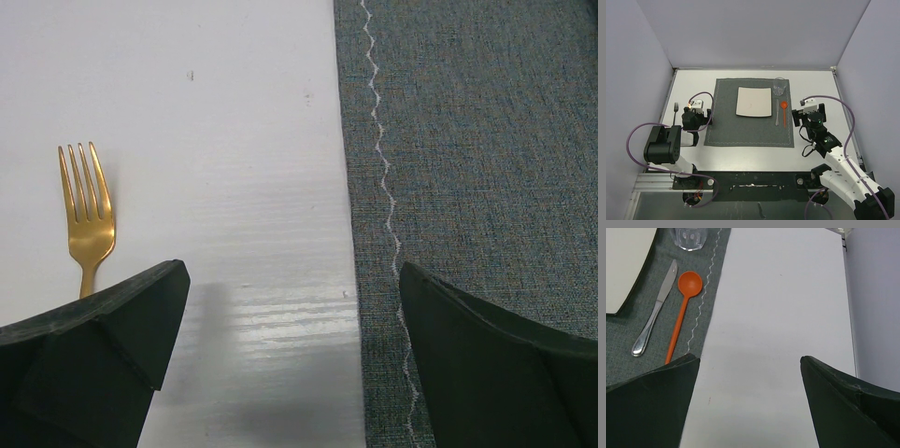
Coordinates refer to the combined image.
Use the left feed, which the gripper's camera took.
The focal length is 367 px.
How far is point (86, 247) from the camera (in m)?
0.185
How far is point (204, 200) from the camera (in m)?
0.196
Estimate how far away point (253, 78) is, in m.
0.223
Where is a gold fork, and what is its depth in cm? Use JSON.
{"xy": [89, 219], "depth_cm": 18.9}
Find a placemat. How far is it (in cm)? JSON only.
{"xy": [486, 139], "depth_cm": 20.4}
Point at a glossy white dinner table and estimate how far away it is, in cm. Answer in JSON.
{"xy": [233, 139], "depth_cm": 20.8}
